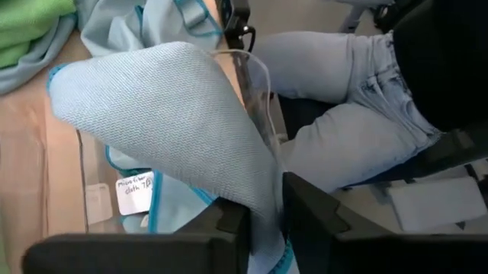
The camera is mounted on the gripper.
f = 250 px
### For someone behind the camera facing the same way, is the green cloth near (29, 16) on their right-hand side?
no

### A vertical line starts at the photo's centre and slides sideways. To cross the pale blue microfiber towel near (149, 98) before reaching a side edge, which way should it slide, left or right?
left

